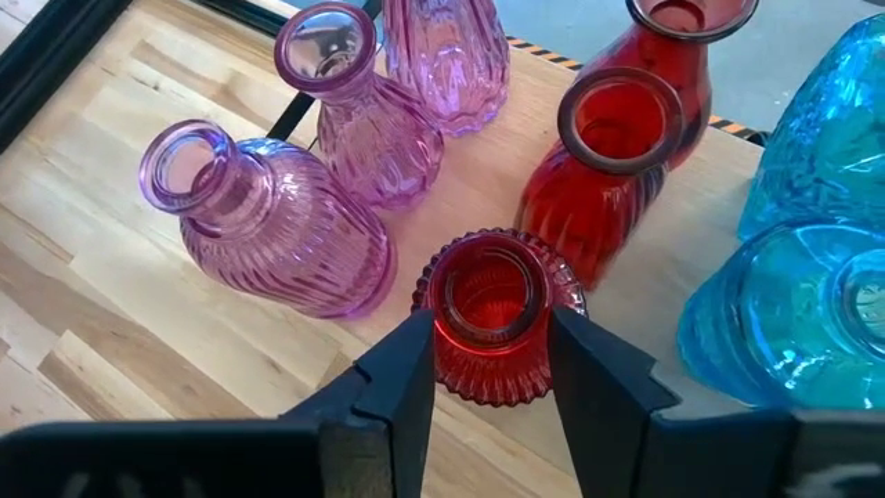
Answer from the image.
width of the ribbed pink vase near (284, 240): 0.06 metres
